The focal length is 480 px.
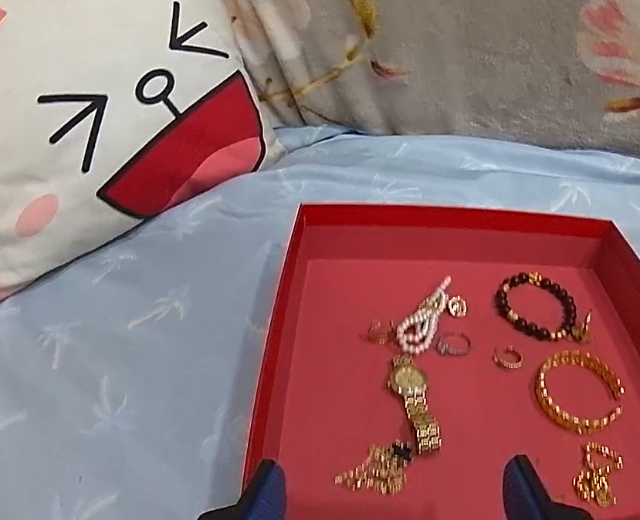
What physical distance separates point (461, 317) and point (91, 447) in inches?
9.75

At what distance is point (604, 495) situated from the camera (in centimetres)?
18.8

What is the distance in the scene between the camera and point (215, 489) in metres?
0.213

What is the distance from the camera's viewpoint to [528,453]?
0.714ft

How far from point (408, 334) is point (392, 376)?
3.9 cm

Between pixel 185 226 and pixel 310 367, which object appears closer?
pixel 310 367

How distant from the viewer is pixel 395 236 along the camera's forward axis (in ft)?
1.150

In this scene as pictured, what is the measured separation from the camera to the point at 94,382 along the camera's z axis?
27.6 cm

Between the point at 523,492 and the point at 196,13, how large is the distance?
1.577ft

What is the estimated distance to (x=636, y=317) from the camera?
27.5 cm

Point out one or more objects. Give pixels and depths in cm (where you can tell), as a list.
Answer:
- dark bead bracelet (534, 307)
- pink pearl bracelet (421, 319)
- gold bangle (581, 391)
- gold watch (418, 403): 24.5 cm
- cat-face pillow (98, 110): 36.0 cm

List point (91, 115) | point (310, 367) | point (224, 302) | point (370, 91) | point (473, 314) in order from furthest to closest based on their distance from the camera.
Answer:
1. point (370, 91)
2. point (91, 115)
3. point (224, 302)
4. point (473, 314)
5. point (310, 367)

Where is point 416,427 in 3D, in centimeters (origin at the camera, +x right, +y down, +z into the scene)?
(4.8, 8.4, 22.6)

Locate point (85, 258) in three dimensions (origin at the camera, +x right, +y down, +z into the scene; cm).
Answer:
(-21.4, -0.9, 39.6)

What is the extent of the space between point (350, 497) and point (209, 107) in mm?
360

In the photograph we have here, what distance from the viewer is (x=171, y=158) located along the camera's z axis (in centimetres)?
41.0

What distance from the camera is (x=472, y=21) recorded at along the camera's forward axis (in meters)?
0.415

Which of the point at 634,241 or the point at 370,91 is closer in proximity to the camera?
the point at 634,241
